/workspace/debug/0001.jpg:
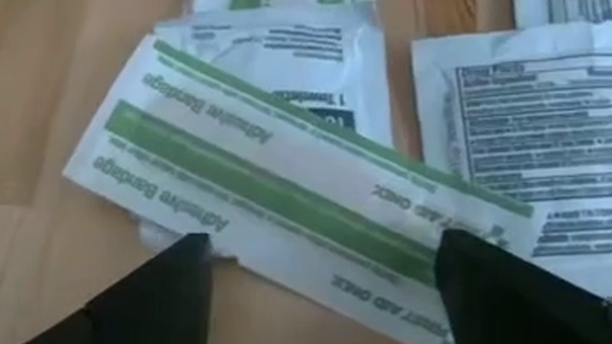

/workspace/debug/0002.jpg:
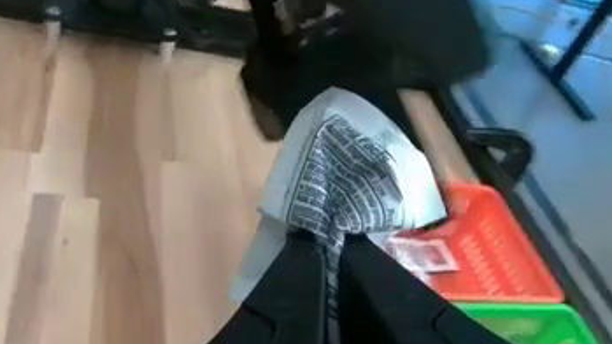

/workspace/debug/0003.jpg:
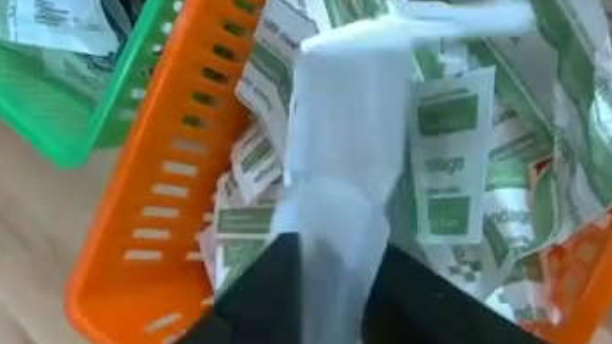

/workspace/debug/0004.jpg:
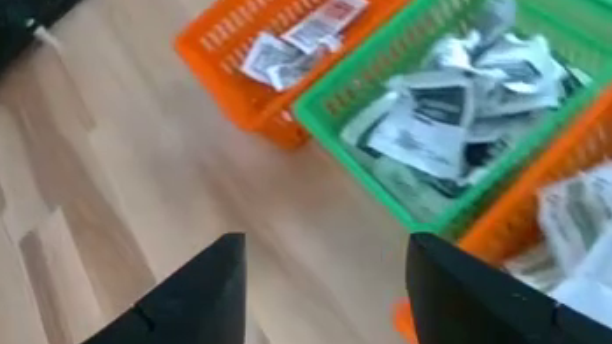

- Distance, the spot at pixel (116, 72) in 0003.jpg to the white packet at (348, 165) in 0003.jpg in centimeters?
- ~7.7 centimeters
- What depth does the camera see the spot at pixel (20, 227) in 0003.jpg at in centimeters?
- ~24.2 centimeters
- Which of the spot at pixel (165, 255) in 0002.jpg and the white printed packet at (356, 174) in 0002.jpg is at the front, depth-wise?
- The white printed packet at (356, 174) in 0002.jpg
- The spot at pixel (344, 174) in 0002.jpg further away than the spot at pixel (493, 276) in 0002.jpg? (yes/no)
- No
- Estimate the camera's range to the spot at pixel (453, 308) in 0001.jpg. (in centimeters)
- ~9.2 centimeters
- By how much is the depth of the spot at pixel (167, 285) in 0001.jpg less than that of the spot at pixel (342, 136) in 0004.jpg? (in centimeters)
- 24.9 centimeters
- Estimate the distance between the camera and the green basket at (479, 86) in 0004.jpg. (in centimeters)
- ~27.4 centimeters
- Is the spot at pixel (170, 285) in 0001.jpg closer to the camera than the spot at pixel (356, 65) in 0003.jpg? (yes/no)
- Yes
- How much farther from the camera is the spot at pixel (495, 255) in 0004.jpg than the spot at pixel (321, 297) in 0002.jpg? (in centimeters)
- 18.7 centimeters
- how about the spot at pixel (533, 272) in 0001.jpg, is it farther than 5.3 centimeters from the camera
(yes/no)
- Yes
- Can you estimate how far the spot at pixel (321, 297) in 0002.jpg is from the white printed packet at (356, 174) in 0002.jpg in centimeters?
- ~3.5 centimeters
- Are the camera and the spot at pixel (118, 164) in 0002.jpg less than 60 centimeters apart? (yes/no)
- Yes
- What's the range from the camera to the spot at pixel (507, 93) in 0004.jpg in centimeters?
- ~28.4 centimeters
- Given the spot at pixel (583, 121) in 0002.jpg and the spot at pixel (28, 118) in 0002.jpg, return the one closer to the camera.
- The spot at pixel (28, 118) in 0002.jpg
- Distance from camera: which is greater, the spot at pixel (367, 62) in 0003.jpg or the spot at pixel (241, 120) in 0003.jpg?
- The spot at pixel (241, 120) in 0003.jpg
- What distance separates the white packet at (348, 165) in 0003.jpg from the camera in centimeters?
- ~10.4 centimeters
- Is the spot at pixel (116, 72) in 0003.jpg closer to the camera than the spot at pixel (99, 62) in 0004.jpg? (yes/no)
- Yes
